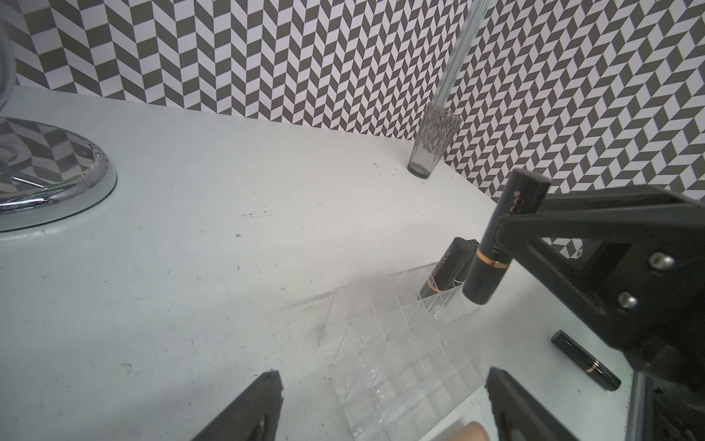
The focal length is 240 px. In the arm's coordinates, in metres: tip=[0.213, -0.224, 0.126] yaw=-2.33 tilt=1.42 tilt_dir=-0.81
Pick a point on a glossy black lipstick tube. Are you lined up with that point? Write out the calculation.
Glossy black lipstick tube: pixel (487, 272)
Spot straight below the gripper: below the picture
Gap right in the picture ≈ 0.075 m
Gap up in the picture ≈ 0.068 m
Picture right, in the arm's axes = (cos(yaw), sin(yaw)) = (cos(-2.33), sin(-2.33)) = (-0.688, -0.725)
Picture up, in the arm's axes = (-sin(yaw), cos(yaw)) = (0.725, -0.688)
Move = gap right · picture right + gap up · picture up = 0.075 · (-0.688, -0.725) + 0.068 · (0.725, -0.688) = (-0.002, -0.101) m
Goal = tip + move = (0.213, -0.224) + (-0.002, -0.101) = (0.211, -0.325) m
Length of the move = √((-0.002)² + (-0.101)²) = 0.101 m
Lined up (within 0.02 m)? 0.101 ≥ 0.02, so no
